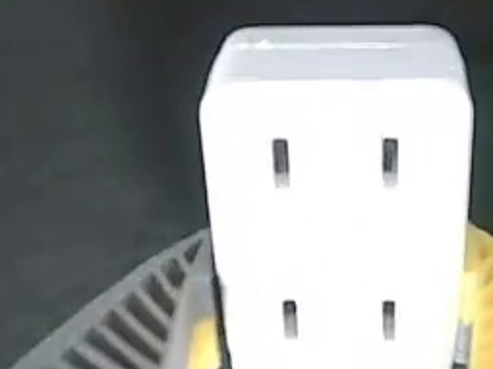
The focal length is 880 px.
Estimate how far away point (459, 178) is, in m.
0.111
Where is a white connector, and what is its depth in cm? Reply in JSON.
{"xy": [335, 130], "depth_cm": 10.8}
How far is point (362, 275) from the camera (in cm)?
12.0
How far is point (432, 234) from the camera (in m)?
0.113
